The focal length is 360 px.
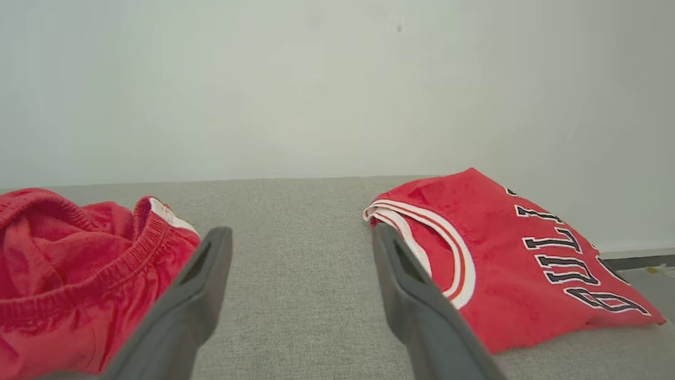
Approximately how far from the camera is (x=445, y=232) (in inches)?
12.42

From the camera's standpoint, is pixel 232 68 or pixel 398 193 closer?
pixel 398 193

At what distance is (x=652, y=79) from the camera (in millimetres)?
710

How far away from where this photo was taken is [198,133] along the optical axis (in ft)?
2.060

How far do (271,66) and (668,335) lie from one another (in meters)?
0.593

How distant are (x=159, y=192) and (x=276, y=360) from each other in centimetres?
31.1

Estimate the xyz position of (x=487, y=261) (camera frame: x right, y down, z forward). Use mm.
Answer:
(123, 58, 293)

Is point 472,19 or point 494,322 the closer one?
point 494,322

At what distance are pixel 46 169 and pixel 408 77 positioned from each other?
66.9 centimetres

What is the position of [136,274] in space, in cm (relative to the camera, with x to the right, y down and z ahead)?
(-14.1, 5.9, 23.4)

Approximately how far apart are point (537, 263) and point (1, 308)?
1.245ft

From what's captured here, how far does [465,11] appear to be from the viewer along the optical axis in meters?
0.619

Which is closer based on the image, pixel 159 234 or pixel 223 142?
pixel 159 234

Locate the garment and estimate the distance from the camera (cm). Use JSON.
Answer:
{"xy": [32, 285], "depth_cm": 19.2}

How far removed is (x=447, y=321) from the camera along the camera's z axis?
7.5cm

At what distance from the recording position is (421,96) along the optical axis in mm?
663

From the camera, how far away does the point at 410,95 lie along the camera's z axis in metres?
0.661

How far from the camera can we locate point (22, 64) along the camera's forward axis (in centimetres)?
54.2

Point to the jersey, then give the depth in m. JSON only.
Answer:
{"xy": [501, 258], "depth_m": 0.298}
